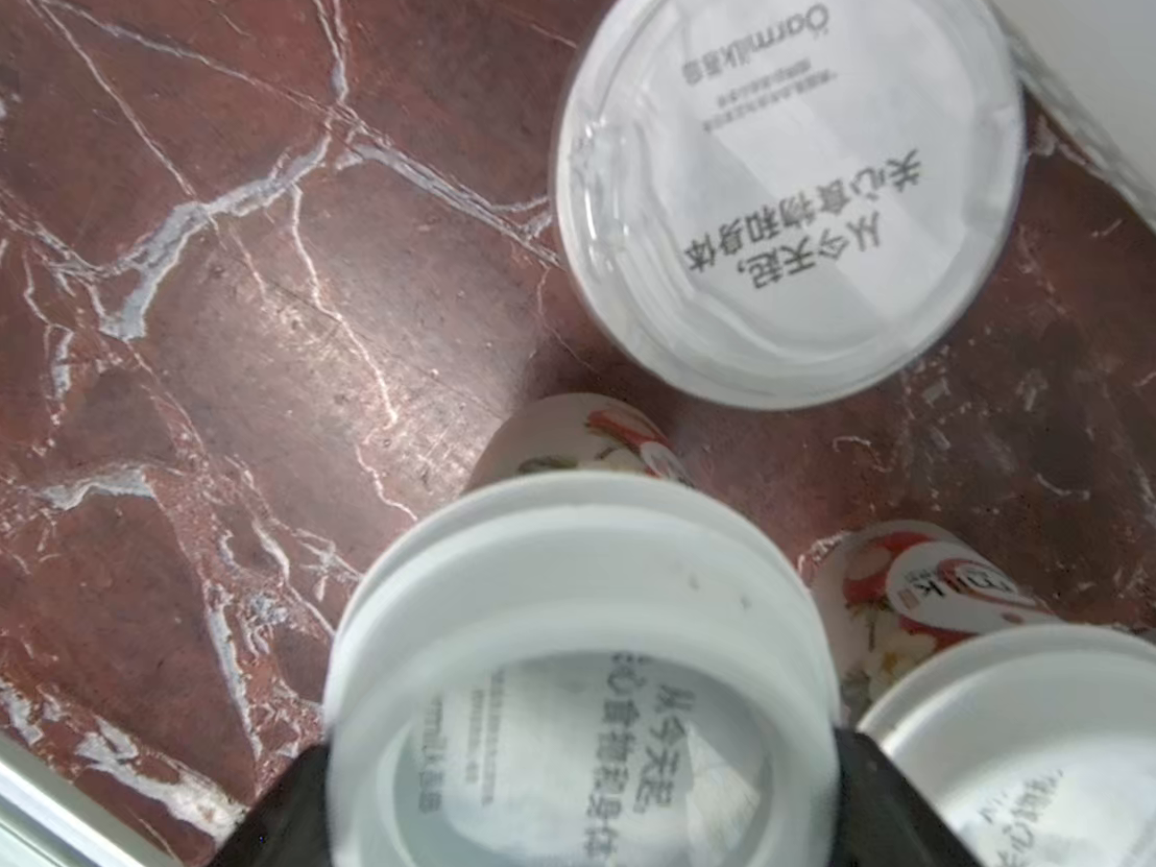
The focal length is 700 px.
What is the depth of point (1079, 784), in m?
0.11
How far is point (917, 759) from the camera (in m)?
0.12
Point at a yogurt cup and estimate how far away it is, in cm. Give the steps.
Location: (787, 148)
Edge pixels: (591, 41), (988, 270)
Span in the image = √((988 − 591)² + (270 − 41)²) = 458 px
Real span ≈ 7.2 cm
Depth = focal length × real span / span in the image = 700 × 7.2 / 458 = 11.0 cm
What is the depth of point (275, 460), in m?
0.19
